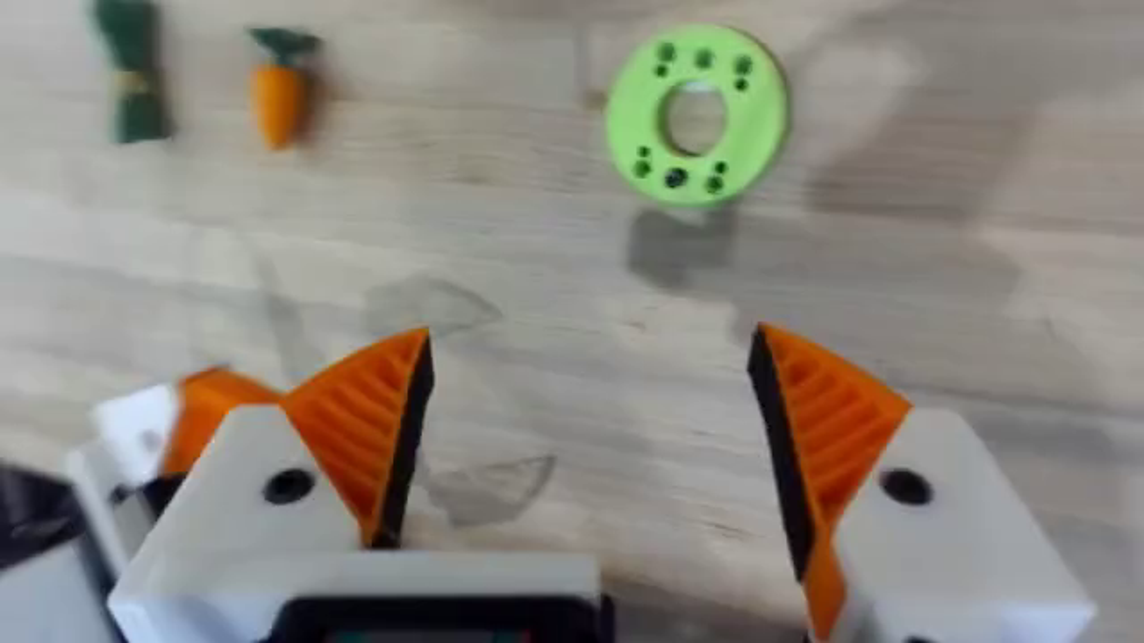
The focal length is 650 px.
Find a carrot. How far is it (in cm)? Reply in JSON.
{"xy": [279, 86], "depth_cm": 40.1}
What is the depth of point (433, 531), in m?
0.49
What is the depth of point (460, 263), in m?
0.42
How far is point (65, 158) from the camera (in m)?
0.52
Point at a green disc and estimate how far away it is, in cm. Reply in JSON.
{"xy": [708, 54], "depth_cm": 32.0}
